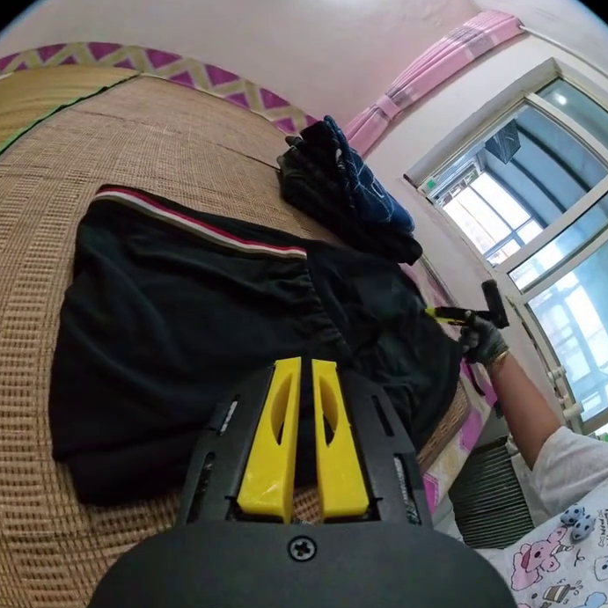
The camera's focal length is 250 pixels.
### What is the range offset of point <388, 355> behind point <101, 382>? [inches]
9.1

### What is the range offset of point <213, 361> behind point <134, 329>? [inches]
1.1

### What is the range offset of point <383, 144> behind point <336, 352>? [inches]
55.7

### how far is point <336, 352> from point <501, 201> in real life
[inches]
204.6

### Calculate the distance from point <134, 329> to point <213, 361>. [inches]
2.7

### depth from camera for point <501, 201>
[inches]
138.6

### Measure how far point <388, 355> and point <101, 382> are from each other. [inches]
13.7

